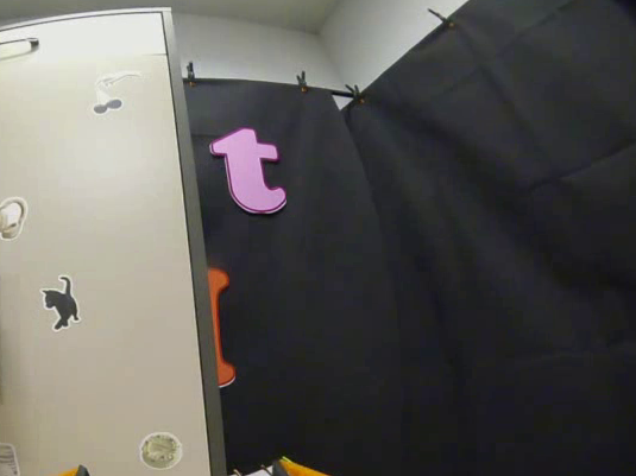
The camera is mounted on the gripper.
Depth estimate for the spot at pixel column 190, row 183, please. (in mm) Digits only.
303
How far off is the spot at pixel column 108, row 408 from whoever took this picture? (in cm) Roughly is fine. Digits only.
20
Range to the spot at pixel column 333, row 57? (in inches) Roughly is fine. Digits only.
75
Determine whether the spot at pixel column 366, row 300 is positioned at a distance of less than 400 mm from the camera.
nope
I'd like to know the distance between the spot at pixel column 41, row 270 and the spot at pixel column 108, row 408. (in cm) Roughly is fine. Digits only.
13
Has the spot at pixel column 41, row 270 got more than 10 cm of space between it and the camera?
yep
